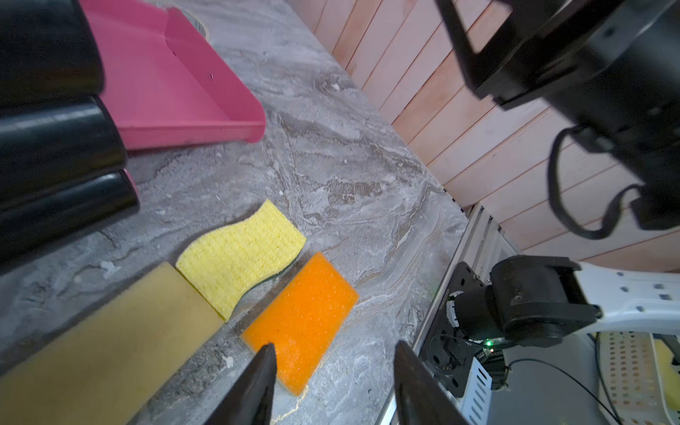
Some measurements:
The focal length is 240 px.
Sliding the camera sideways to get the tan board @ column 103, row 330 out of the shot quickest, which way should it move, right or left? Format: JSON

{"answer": "right"}

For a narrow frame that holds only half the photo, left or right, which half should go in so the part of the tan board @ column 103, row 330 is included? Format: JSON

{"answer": "left"}

